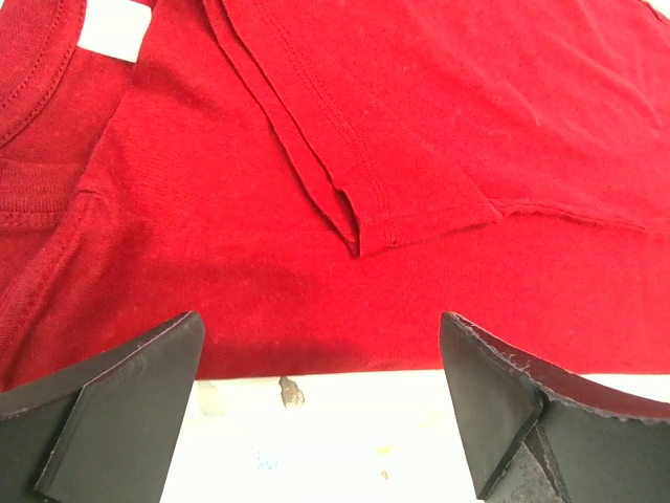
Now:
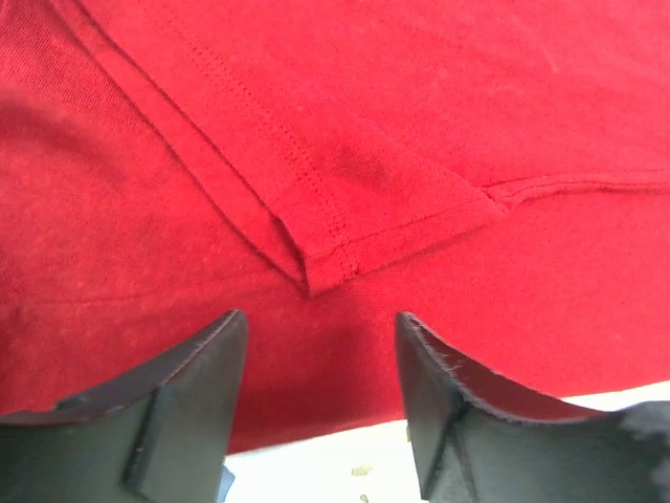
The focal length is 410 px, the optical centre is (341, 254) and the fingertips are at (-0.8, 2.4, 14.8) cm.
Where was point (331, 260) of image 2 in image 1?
[378, 230]
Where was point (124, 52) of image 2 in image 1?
[243, 45]
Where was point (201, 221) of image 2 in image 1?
[283, 182]
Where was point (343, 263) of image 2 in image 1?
[386, 234]
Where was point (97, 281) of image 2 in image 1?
[200, 213]
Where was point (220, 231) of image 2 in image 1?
[295, 192]
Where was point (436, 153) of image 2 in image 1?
[454, 165]
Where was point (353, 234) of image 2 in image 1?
[395, 212]
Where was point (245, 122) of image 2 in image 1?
[323, 114]
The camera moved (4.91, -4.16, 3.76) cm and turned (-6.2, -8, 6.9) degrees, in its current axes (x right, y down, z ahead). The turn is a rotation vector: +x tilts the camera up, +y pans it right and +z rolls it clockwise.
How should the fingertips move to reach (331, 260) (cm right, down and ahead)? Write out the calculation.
Match in image 1: (378, 230)
Lens distortion: small
With the camera's turn undone = (378, 230) rotated by (6.2, 8, -6.9) degrees = (432, 176)
Disparity in x = 432 − 331 = 101 px
Pixels from centre = 432 − 341 = 91 px
Depth = (focal length × move right − pixels from centre × move ahead) / disparity = (410 × 4.91 − 91 × 3.76) / 101 = (2013.1 − 342.16) / 101 = 1670.94 / 101 = 16.5 cm
Right of the camera = (x − centre x) × depth / focal length = (331 − 341) × 16.5 / 410 = -0.4 cm
Down from the camera = (y − centre y) × depth / focal length = (260 − 254) × 16.5 / 410 = 0.2 cm
From the fingertips = (right, down, depth) − fingertips = (-0.4, 0.2, 16.5) − (-0.8, 2.4, 14.8) = (0.4, -2.2, 1.7) cm
Is that point where the fingertips would close? no
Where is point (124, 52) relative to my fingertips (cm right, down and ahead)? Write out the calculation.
Match in image 1: (243, 45)
Lens distortion: small
With the camera's turn undone = (243, 45) rotated by (6.2, 8, -6.9) degrees = (270, 3)
Disparity in x = 270 − 124 = 146 px
Pixels from centre = 270 − 341 = -71 px
Depth = (focal length × move right − pixels from centre × move ahead) / disparity = (410 × 4.91 − (-71) × 3.76) / 146 = (2013.1 − (-266.96)) / 146 = 2280.06 / 146 = 15.6 cm
Right of the camera ≈ -8.4 cm
Down from the camera ≈ -7.8 cm
From the fingertips = (right, down, depth) − fingertips = (-8.4, -7.8, 15.6) − (-0.8, 2.4, 14.8) = (-7.6, -10.2, 0.8) cm
Is that point where the fingertips would close? no
